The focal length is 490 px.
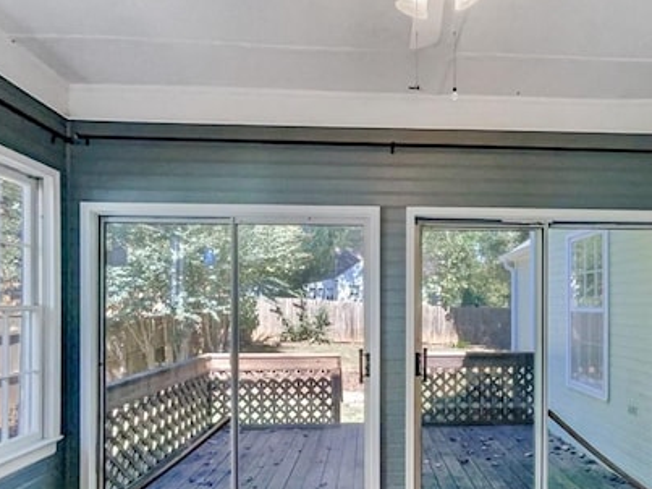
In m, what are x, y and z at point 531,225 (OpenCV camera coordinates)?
(1.49, -0.13, 3.44)

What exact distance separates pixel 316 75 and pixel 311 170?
62 cm

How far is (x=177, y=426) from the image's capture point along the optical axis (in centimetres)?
365

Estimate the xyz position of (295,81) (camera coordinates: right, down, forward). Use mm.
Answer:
(-182, -1071, 3484)

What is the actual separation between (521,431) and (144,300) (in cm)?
287

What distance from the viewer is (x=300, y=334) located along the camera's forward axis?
11.5 ft

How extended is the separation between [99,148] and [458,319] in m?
2.76

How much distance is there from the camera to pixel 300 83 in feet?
11.5

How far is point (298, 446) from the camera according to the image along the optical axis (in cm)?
350

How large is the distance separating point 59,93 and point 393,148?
225 cm

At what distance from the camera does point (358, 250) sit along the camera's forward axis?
139 inches

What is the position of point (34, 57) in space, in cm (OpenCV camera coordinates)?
(-172, -110, 338)

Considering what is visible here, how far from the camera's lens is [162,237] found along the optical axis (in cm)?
369

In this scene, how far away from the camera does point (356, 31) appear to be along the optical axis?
9.30 feet

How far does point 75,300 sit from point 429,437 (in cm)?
264

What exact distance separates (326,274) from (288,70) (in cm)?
135

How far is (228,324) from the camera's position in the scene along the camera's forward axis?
3.55 meters

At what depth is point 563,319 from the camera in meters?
3.88
